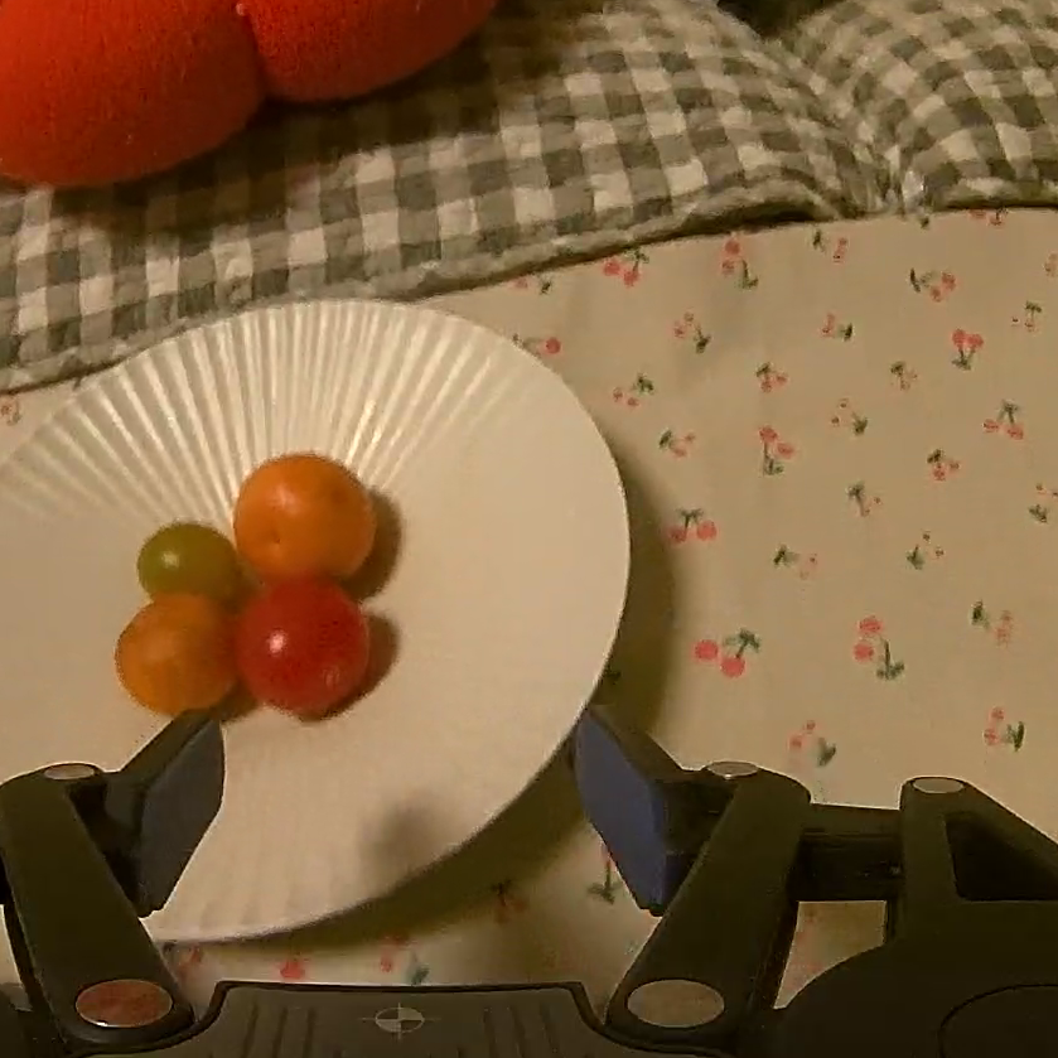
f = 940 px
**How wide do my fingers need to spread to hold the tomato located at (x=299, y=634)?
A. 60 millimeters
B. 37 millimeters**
B

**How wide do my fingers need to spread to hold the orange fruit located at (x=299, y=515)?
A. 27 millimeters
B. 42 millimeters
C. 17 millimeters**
B

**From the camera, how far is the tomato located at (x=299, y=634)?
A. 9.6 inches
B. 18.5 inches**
A

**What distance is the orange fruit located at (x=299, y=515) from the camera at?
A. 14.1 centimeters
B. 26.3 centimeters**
B

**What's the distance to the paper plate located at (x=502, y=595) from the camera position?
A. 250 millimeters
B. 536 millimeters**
A

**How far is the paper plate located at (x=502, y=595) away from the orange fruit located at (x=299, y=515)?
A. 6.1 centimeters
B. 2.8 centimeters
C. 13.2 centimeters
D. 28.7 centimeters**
A

